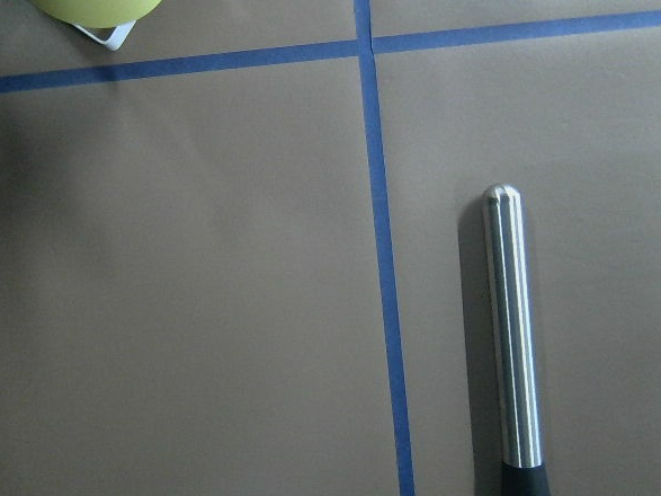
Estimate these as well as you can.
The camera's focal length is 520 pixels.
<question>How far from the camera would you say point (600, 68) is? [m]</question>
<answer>I'd estimate 0.330 m.</answer>
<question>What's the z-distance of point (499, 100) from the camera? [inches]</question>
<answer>About 13.0 in from the camera.</answer>
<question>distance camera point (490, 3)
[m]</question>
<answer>The depth is 0.325 m.</answer>
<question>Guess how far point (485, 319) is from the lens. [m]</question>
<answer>Around 0.337 m.</answer>
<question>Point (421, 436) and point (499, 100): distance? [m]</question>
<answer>About 0.219 m.</answer>
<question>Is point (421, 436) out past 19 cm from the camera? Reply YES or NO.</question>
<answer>YES.</answer>
